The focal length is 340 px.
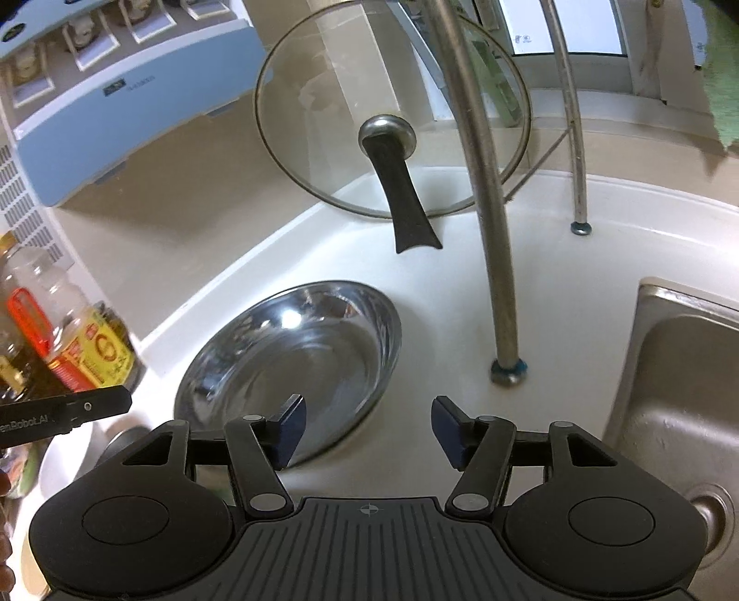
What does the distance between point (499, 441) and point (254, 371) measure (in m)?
0.29

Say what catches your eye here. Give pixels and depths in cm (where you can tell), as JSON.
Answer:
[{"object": "steel sink", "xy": [684, 393]}, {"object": "shiny steel bowl", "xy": [296, 356], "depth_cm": 33.0}, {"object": "glass lid", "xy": [393, 111]}]

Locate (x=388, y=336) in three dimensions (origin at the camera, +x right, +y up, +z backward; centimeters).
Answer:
(1.4, -1.2, -25.5)

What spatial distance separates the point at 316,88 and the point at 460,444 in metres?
0.56

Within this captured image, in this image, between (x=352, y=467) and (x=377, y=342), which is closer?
(x=352, y=467)

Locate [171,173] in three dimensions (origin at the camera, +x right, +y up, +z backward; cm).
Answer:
(-24.7, 18.3, -35.0)

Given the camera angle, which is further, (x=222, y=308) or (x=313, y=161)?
(x=313, y=161)

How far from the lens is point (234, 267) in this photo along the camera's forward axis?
447 mm

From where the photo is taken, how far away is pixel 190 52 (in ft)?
0.83

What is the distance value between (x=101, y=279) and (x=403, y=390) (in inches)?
14.55

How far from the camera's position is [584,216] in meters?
0.34

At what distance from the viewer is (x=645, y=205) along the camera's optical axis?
0.30m

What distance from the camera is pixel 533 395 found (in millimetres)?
235

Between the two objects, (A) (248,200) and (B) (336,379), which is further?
(A) (248,200)

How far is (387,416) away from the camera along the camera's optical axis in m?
0.27

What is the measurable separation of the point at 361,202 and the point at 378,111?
158 mm

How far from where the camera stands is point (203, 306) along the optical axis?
1.382ft

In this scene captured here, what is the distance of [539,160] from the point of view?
38.0 cm
